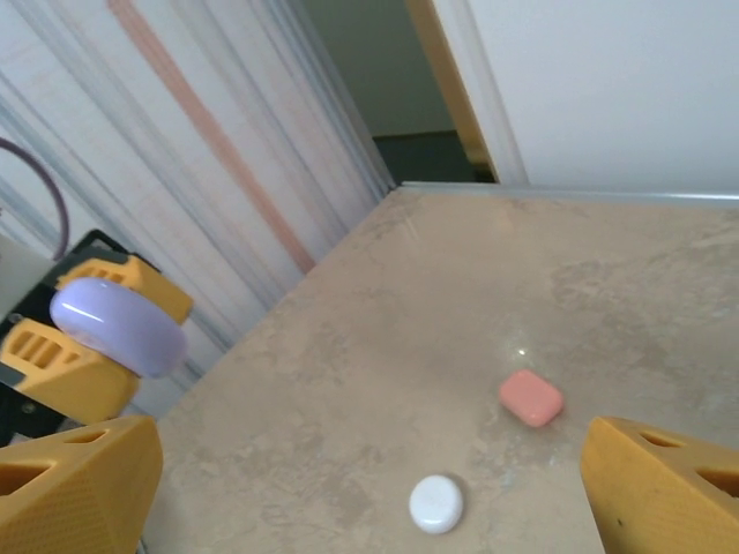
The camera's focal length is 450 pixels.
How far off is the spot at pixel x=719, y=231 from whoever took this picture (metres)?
Around 0.495 m
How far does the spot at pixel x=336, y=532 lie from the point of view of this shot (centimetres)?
Around 44.6 cm
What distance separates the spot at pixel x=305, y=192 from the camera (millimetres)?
Around 909 mm
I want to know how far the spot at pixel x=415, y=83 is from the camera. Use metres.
Around 2.934 m
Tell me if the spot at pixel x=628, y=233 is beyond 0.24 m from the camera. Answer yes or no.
Yes
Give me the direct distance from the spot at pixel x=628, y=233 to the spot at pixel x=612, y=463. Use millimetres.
Around 553 mm
